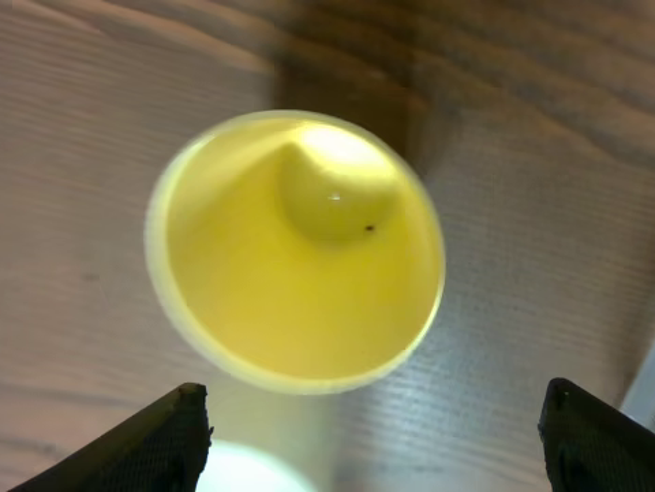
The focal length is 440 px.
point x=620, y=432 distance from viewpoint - 6 centimetres
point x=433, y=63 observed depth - 17 centimetres
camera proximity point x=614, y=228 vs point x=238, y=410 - point x=614, y=228
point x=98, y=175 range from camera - 21 centimetres
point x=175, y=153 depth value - 20 centimetres
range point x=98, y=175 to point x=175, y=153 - 4 centimetres
